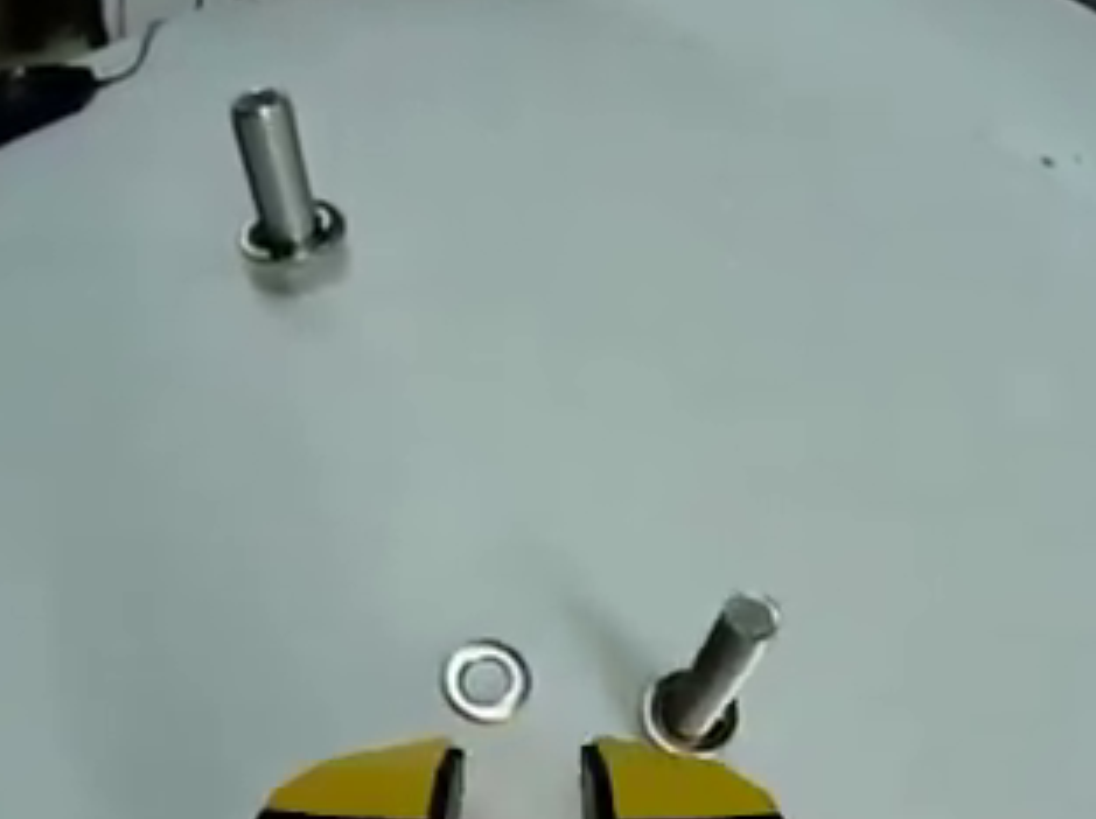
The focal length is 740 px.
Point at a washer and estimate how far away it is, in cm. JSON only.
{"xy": [488, 684], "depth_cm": 15.4}
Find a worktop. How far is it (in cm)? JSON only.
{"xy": [1006, 390], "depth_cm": 20.1}
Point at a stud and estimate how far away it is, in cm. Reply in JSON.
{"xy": [709, 673], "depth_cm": 11.2}
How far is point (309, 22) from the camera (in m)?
0.419
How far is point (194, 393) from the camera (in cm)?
21.2
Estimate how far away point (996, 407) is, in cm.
19.6
